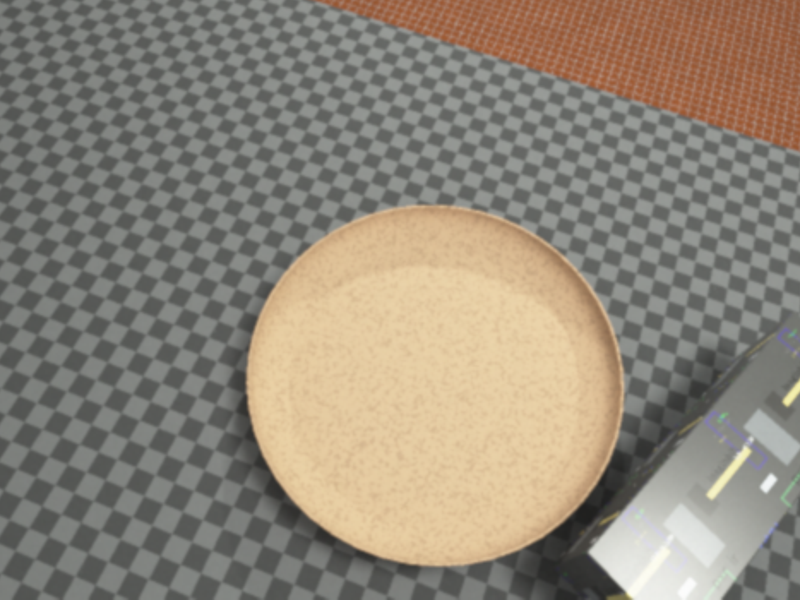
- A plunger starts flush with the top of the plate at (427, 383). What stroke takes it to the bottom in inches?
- 0.9 in
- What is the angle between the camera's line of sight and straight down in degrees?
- 25°
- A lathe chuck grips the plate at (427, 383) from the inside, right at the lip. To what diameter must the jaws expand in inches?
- 8.7 in
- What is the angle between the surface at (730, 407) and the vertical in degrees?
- 90°
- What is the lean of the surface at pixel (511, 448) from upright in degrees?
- 90°
